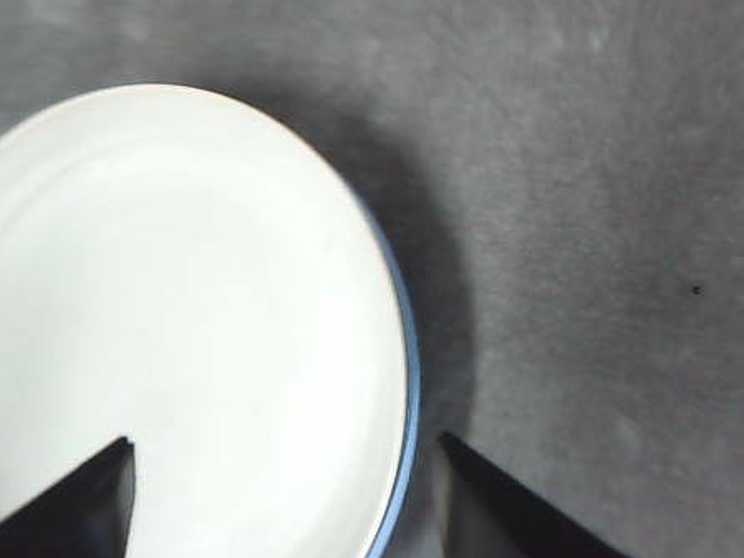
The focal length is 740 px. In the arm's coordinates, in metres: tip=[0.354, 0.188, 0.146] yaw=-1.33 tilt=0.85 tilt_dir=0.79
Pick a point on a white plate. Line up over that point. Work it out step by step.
White plate: pixel (151, 365)
Spot straight below the gripper: (480, 495)
Offset right in the image ≈ -0.113 m
Offset up in the image ≈ 0.047 m
Image right, in the arm's axes = (cos(yaw), sin(yaw)) = (cos(-1.33), sin(-1.33)) = (0.238, -0.971)
Image up, in the arm's axes = (-sin(yaw), cos(yaw)) = (0.971, 0.238)
Move = offset right · image right + offset up · image up = -0.113 · (0.238, -0.971) + 0.047 · (0.971, 0.238) = (0.019, 0.121) m
New position = tip + move = (0.354, 0.188) + (0.019, 0.121) = (0.373, 0.309) m
Distance to move = √(0.019² + 0.121²) = 0.122 m
Lined up before moving (within 0.02 m)? 0.122 ≥ 0.02, so no
